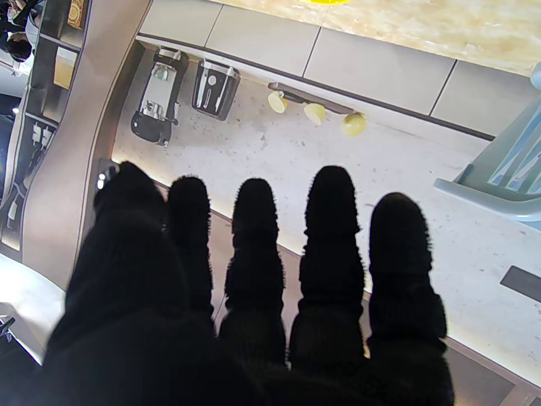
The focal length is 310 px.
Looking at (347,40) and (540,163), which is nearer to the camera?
(540,163)

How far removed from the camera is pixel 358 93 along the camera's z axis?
56.2 centimetres

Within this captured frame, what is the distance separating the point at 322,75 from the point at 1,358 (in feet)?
11.248

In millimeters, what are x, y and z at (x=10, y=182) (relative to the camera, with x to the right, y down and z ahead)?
(-844, -67, 993)

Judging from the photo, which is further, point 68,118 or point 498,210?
point 68,118

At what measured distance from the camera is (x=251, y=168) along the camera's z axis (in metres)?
0.659

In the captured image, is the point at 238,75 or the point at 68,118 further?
the point at 68,118

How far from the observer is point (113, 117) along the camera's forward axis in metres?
0.777

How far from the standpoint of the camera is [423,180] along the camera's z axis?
0.537 m

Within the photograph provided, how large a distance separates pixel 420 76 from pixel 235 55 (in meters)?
0.359

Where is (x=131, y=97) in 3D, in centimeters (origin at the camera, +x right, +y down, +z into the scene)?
(-33.6, -25.4, 74.8)

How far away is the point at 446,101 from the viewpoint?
514mm

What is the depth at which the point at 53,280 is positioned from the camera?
3.130ft

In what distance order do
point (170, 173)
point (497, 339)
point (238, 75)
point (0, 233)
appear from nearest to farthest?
1. point (497, 339)
2. point (238, 75)
3. point (170, 173)
4. point (0, 233)

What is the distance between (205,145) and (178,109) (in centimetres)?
10.6

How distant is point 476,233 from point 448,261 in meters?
0.065

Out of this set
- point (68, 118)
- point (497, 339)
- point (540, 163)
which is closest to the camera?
point (540, 163)

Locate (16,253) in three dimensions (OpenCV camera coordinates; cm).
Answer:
(-83.2, 16.6, 99.6)

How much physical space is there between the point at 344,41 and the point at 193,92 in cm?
33.1

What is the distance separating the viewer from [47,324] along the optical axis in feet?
3.306

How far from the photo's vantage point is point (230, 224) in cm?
69.9

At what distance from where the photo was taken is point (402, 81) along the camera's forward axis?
1.768 feet

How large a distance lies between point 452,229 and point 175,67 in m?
0.652
